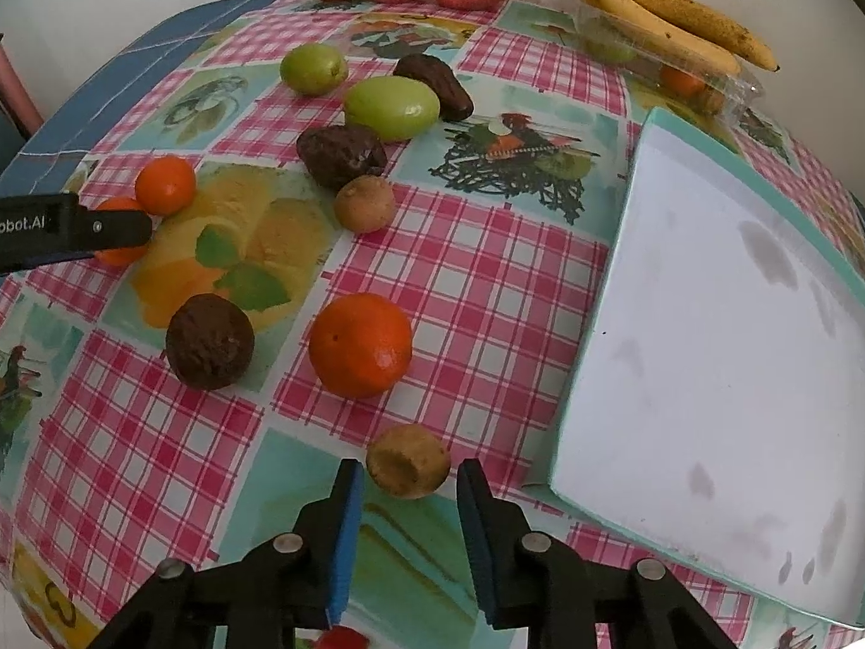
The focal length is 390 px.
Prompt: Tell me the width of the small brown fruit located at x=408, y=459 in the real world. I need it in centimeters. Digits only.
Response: 2.5

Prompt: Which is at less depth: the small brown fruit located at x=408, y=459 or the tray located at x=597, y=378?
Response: small brown fruit

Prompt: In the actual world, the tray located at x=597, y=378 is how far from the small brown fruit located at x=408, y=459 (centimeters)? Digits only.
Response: 8.3

